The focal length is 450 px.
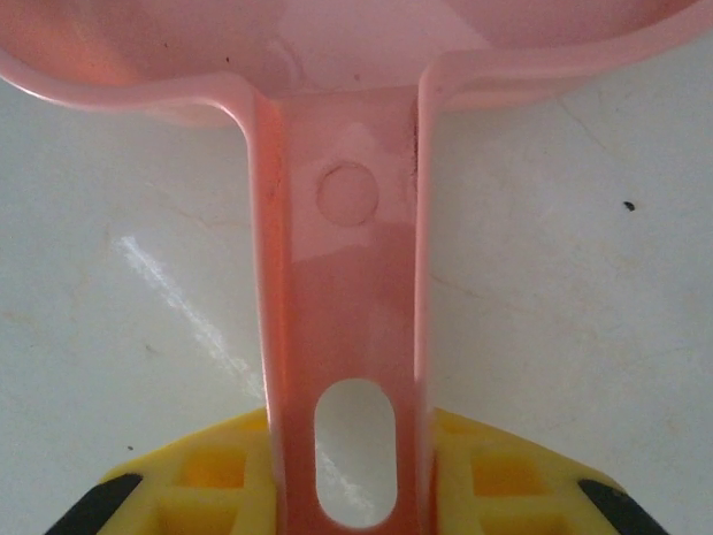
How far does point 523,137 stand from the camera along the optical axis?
0.096m

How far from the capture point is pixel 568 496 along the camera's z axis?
62mm

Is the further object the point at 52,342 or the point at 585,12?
the point at 52,342

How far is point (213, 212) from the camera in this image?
103 millimetres

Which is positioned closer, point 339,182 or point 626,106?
point 339,182

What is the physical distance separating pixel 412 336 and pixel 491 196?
0.137 ft

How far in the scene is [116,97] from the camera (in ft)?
0.210

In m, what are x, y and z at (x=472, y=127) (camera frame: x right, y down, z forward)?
(0.024, -0.030, 0.096)

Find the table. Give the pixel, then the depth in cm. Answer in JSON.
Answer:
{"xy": [176, 293], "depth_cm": 10.7}

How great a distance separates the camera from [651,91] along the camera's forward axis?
92 millimetres

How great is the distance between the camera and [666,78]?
9.2cm

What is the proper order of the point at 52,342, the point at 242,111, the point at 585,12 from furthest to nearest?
1. the point at 52,342
2. the point at 585,12
3. the point at 242,111

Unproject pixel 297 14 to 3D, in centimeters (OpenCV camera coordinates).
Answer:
(-1.3, -5.4, 9.5)

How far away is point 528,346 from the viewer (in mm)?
103

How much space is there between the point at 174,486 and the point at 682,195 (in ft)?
0.362

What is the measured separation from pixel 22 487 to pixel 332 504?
0.084m

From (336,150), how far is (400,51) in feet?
0.129

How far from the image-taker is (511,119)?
95 millimetres
